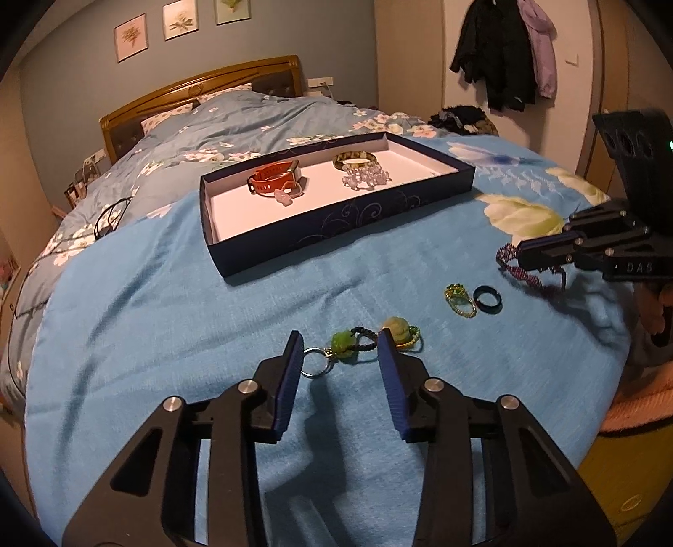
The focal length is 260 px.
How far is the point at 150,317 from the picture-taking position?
0.534ft

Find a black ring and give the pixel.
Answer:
(487, 300)

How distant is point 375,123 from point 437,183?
31.02 inches

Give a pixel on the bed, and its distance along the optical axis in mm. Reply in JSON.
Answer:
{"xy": [236, 126], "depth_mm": 967}

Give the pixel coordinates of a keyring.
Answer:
(314,363)

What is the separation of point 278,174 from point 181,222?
0.14 m

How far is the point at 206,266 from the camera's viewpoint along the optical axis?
0.668 feet

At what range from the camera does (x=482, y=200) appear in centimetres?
26.5

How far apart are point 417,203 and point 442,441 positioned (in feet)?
0.77

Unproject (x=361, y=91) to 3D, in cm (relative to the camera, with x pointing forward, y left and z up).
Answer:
(220.0, -23.3, 184.2)

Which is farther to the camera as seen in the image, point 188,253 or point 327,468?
point 188,253

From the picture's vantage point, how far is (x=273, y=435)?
0.06m

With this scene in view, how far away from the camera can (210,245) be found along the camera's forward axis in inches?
6.73

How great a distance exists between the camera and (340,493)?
0.281 ft

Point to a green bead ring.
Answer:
(459,300)

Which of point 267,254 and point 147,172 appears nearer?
point 267,254

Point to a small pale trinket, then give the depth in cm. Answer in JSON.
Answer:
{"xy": [285, 197], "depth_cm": 26.9}

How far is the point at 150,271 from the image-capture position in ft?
0.65

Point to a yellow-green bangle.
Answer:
[356, 160]

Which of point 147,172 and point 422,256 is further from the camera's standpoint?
point 147,172

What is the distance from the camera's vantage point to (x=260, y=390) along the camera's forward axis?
74 mm

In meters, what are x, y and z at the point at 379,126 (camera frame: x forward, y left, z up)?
(0.850, -0.151, 0.540)

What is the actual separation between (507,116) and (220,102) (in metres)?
1.97
